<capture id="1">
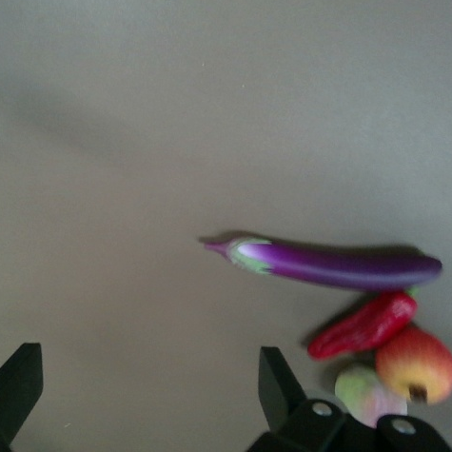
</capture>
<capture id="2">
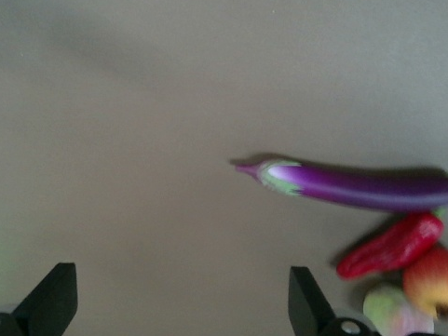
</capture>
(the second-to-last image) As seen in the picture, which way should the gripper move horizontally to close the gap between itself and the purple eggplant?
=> Right.
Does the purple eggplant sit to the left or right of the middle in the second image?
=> Right.
